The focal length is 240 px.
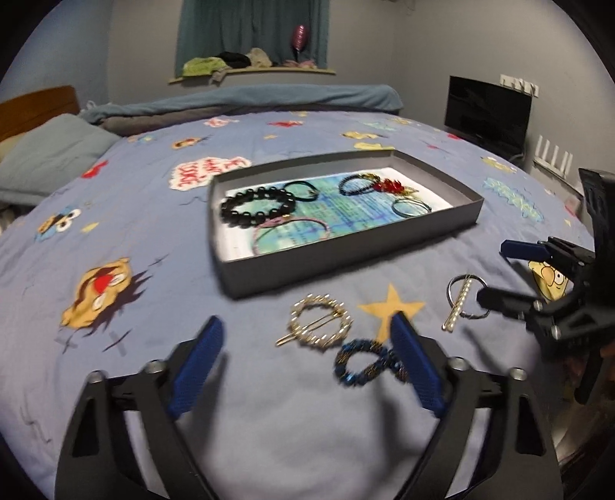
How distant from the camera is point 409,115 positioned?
1.922 m

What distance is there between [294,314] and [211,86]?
2336 mm

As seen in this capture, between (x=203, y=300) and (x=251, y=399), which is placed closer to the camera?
(x=251, y=399)

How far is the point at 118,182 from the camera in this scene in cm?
35.0

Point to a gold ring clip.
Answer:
[321, 327]

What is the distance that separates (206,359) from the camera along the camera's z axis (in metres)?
0.086

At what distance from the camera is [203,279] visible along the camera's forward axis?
0.176 m

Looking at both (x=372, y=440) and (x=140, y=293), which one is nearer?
(x=372, y=440)

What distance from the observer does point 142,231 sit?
0.228m

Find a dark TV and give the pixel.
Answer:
(488, 111)

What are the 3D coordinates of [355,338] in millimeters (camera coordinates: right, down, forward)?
(31, 54, 143)

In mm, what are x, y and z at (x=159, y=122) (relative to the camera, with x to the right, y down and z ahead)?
(-687, -611, 818)

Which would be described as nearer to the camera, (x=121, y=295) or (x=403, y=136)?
(x=121, y=295)

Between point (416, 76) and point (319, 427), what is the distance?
2.599m

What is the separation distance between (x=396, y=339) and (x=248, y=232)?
17.4cm

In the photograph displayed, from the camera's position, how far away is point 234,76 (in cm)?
165.7

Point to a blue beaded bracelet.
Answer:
[365,363]

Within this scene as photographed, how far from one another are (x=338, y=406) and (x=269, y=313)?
0.247 feet

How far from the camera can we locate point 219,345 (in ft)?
0.341

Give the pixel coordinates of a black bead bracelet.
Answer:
[257, 205]

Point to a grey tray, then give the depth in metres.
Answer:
(345,260), 0.184 metres

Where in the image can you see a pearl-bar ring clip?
(461,300)

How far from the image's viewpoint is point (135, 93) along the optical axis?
1.359m
